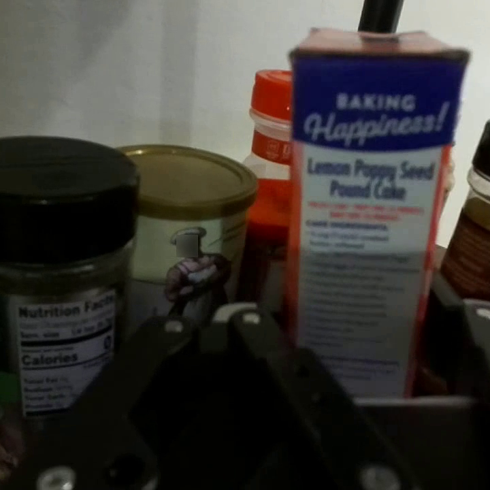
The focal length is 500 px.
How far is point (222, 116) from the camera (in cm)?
50.1
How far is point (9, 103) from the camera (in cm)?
35.1
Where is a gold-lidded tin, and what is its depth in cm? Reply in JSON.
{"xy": [197, 196], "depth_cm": 19.0}
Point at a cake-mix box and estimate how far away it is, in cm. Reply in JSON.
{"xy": [375, 80], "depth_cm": 10.2}
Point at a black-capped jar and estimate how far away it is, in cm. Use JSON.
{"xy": [42, 191], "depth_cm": 13.5}
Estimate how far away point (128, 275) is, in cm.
16.7
